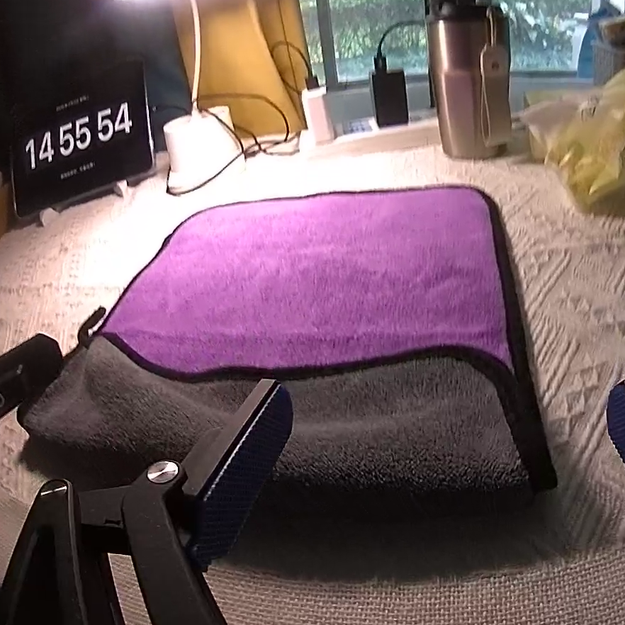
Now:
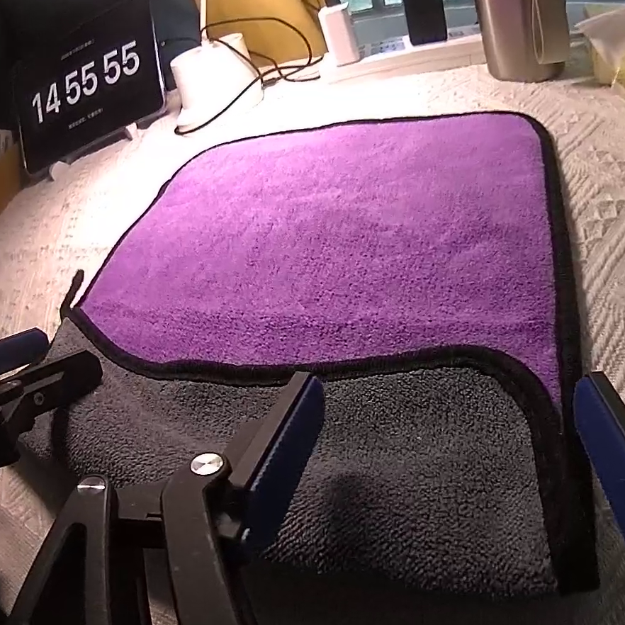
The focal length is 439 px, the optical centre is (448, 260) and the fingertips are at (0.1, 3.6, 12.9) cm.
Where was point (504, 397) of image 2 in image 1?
[476, 373]
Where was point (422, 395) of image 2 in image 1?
[417, 377]
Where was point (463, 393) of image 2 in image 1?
[446, 373]
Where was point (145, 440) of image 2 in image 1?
[206, 421]
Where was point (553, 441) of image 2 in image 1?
[513, 392]
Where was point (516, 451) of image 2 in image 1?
[488, 402]
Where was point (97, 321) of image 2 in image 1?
[122, 344]
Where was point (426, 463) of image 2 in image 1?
[428, 414]
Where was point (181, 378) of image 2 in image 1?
[217, 380]
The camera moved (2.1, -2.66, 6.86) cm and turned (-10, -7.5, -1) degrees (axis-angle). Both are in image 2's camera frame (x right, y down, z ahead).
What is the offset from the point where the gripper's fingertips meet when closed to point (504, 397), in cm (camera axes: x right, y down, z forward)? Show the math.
Match in image 1: (476, 373)
Lens distortion: small
Corrected for the turn = (476, 373) rotated by (10, 7.5, 1) degrees = (532, 296)
Shift in y = 296 - 397 = -101 px
Pixels from centre = 296 - 260 = 36 px
Depth = (focal length × move down - pixels from centre × move ahead) / shift = (439 × (-2.66) - 36 × 6.86) / (-101) = (-1167.74 - 246.96) / (-101) = -1414.7 / (-101) = 14.0 cm
Right of the camera ≈ 1.9 cm
Down from the camera ≈ 4.6 cm
From the fingertips = (right, down, depth) - fingertips = (1.9, 4.6, 14.0) - (0.1, 3.6, 12.9) = (1.8, 1.0, 1.1) cm
Would closing now pinch that exact spot? maybe
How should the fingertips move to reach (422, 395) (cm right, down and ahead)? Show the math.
Match in image 1: (417, 377)
Lens distortion: small
Corrected for the turn = (417, 377) rotated by (10, 7.5, 1) degrees = (473, 298)
Shift in y = 298 - 395 = -97 px
Pixels from centre = 298 - 260 = 38 px
Depth = (focal length × move down - pixels from centre × move ahead) / shift = (439 × (-2.66) - 38 × 6.86) / (-97) = (-1167.74 - 260.68) / (-97) = -1428.42 / (-97) = 14.7 cm
Right of the camera ≈ -0.9 cm
Down from the camera ≈ 4.7 cm
From the fingertips = (right, down, depth) - fingertips = (-0.9, 4.7, 14.7) - (0.1, 3.6, 12.9) = (-1.0, 1.1, 1.8) cm
Would closing now pinch that exact spot? maybe
